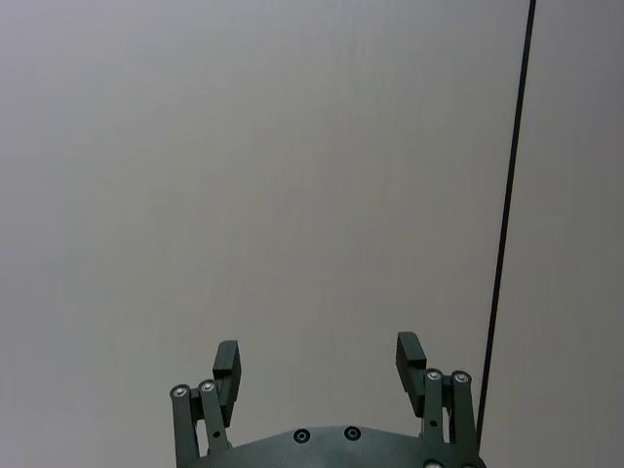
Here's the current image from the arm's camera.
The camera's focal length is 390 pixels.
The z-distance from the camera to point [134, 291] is 13.1 in.
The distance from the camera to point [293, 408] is 11.9 in.
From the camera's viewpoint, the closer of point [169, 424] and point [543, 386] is point [543, 386].
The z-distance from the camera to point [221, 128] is 12.1 in.
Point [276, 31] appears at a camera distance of 11.7 in.
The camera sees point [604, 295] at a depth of 9.9 in.
